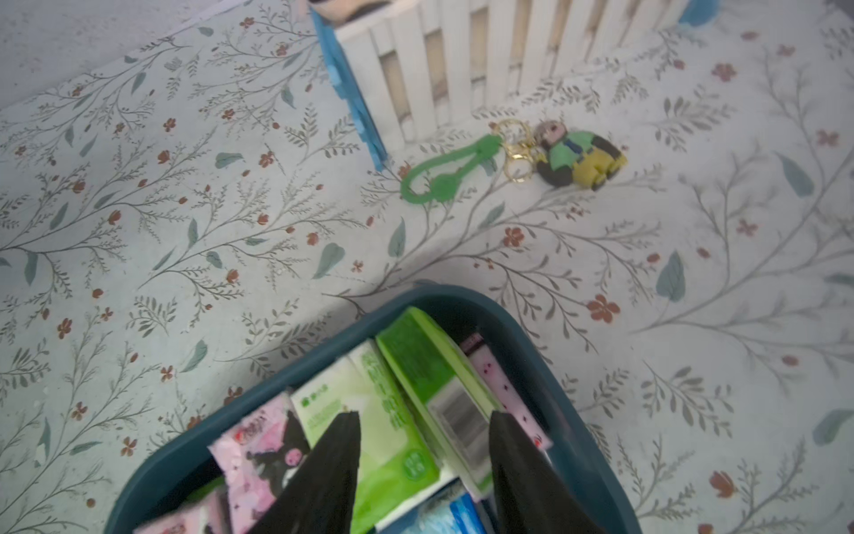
Query: If a photographer sorted just the barcode and the green clip into near and far layers, would the green clip go in the background or the foreground?
Result: the background
Query: Towing the green clip and the barcode away from the lens together, is the barcode the trailing one?
Result: yes
